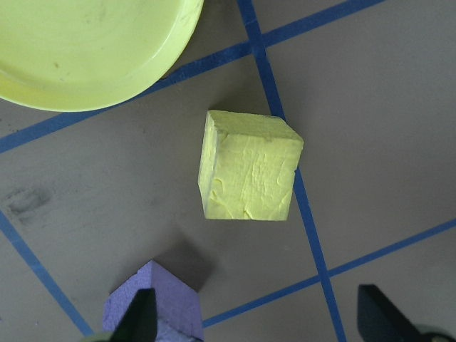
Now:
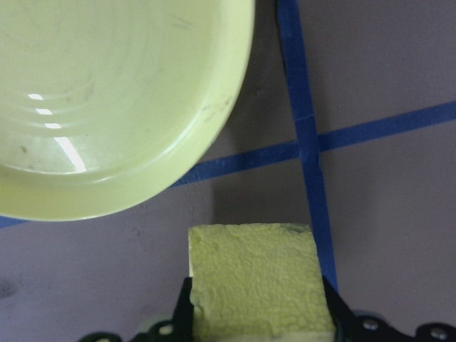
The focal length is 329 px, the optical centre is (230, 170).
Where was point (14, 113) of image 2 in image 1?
[48, 36]
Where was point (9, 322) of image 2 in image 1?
[44, 231]
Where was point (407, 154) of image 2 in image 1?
[324, 44]
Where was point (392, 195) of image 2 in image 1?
[321, 77]
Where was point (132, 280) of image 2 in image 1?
[142, 175]
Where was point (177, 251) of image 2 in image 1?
[175, 143]
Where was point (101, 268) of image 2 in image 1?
[117, 166]
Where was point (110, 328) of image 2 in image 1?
[128, 226]
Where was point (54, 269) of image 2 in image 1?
[80, 173]
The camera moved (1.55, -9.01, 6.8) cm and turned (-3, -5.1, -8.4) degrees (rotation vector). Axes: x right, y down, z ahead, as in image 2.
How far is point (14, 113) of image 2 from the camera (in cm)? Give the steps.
In image 1: (48, 36)
Lens distortion: small
Corrected for the turn = (48, 36) rotated by (3, 5.1, 8.4) degrees = (103, -1)
Disparity in y = -1 - 113 = -114 px
Pixels from centre = -1 - 170 = -171 px
Depth = (focal length · move down - pixels from centre · move ahead) / disparity = (329 · (-9.01) - (-171) · 6.8) / (-114) = (-2964.29 - (-1162.8)) / (-114) = -1801.49 / (-114) = 15.8 cm
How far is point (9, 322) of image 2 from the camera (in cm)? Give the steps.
In image 1: (44, 231)
Lens distortion: small
Corrected for the turn = (44, 231) rotated by (3, 5.1, 8.4) degrees = (77, 187)
Disparity in y = 187 - 322 = -135 px
Pixels from centre = 187 - 170 = 17 px
Depth = (focal length · move down - pixels from centre · move ahead) / disparity = (329 · (-9.01) - 17 · 6.8) / (-135) = (-2964.29 - 115.6) / (-135) = -3079.89 / (-135) = 22.8 cm
